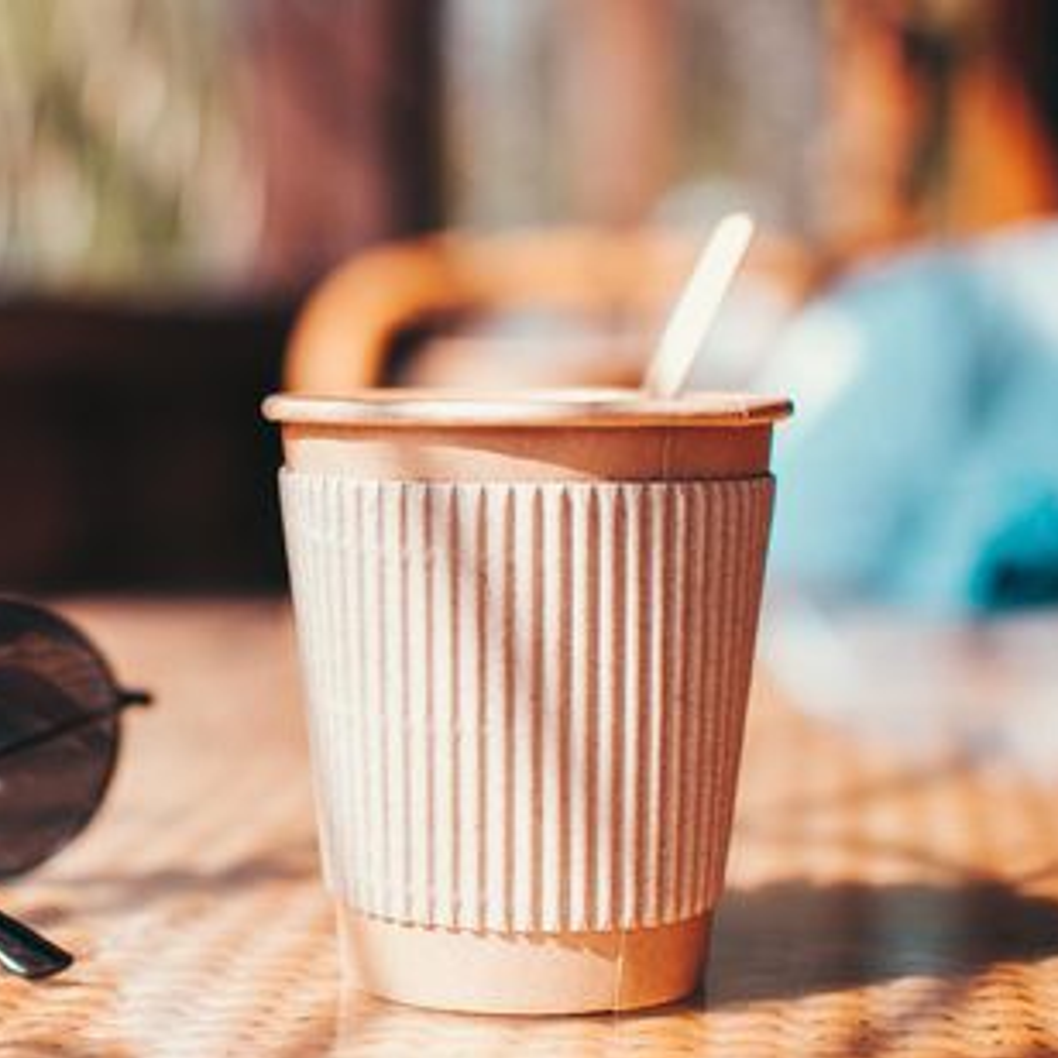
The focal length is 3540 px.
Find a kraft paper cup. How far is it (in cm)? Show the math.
Pixel: (527, 681)
Opposite edges: (527, 393), (527, 1011)
Apparent size = 1011 - 393 = 618 px
Actual size ≈ 9.9 cm
Depth = focal length * actual size / apparent size = 3540 * 9.9 / 618 = 56.7 cm
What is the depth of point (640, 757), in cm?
56.6
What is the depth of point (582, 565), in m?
0.558
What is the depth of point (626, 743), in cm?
56.5
